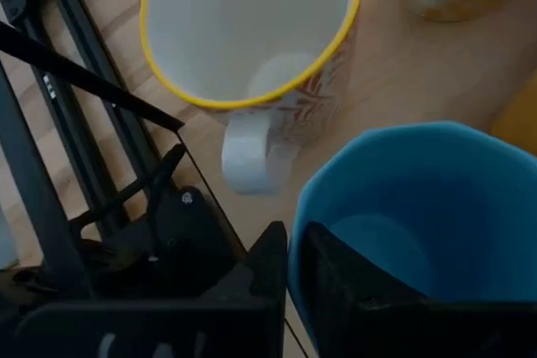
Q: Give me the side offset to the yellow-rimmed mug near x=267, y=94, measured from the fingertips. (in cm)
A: Left 1.0 cm.
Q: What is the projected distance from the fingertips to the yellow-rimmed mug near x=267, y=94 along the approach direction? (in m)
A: 0.012 m.
